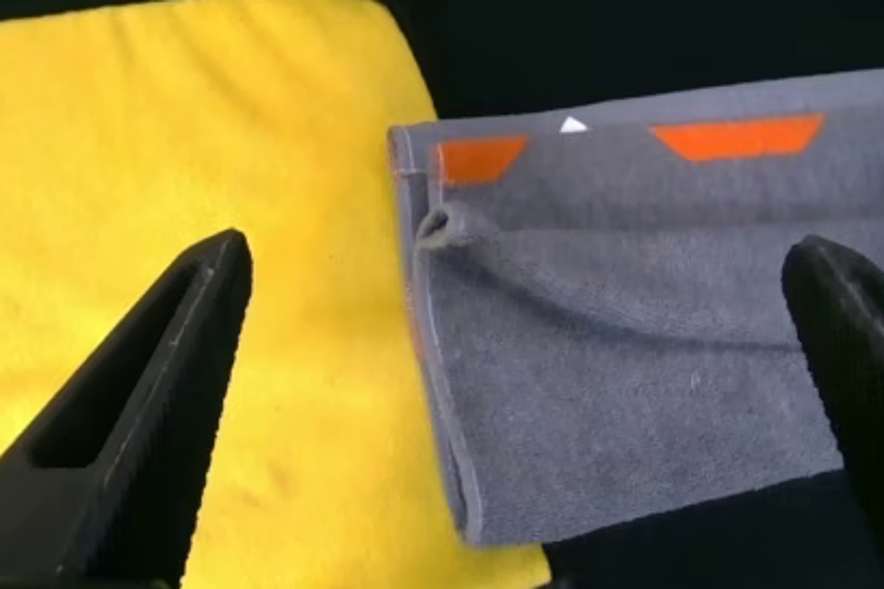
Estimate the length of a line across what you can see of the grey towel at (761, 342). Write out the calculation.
True size ≈ 14.4 cm
Endpoints: (715, 164), (796, 476)
Apparent size = sqrt((796 - 715)^2 + (476 - 164)^2) = 322 px
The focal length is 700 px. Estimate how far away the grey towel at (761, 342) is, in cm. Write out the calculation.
Depth = focal length * true size / apparent size = 700 * 14.4 / 322 = 31.3 cm
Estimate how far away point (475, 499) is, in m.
0.261
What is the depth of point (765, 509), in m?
0.307
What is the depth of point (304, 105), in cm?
28.6
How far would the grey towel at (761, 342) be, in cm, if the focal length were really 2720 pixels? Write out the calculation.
Depth = focal length * true size / apparent size = 2720 * 14.4 / 322 = 121.6 cm
